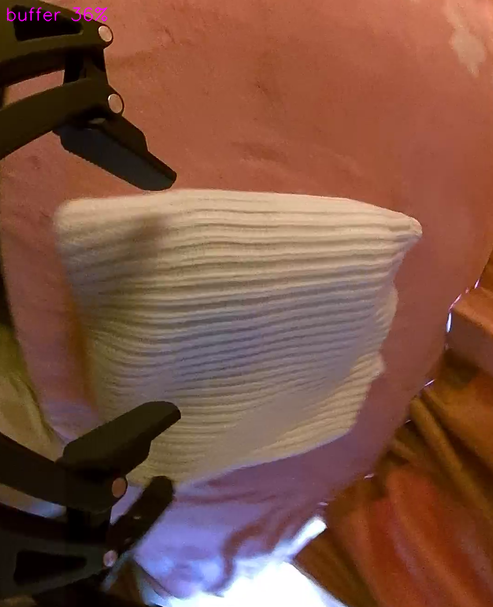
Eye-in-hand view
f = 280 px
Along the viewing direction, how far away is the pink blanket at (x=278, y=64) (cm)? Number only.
14.6
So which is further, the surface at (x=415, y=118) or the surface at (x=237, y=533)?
surface at (x=237, y=533)
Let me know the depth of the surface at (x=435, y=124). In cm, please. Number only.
21.0
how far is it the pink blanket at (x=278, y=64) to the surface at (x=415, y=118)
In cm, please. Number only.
15.5
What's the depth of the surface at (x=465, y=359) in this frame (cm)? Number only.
39.6
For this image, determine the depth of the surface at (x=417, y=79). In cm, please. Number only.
17.8
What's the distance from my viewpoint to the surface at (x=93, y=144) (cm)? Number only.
6.6
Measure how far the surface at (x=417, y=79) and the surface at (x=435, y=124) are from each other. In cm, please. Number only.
5.5
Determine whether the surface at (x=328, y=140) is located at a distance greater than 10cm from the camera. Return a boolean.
true
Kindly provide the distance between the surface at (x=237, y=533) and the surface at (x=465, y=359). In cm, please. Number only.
65.5
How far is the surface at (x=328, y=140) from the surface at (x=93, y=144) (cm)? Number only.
18.1
